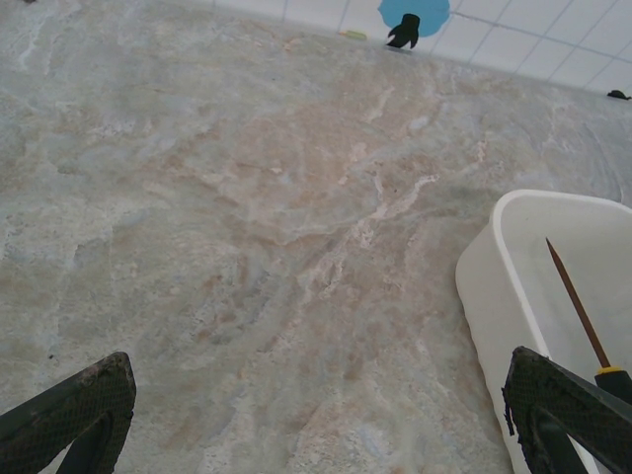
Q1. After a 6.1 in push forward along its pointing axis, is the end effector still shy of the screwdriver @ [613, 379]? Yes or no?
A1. no

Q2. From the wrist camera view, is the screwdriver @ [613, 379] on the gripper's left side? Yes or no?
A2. no

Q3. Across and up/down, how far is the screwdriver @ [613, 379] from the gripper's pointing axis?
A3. 7.4 in right, then 4.6 in down

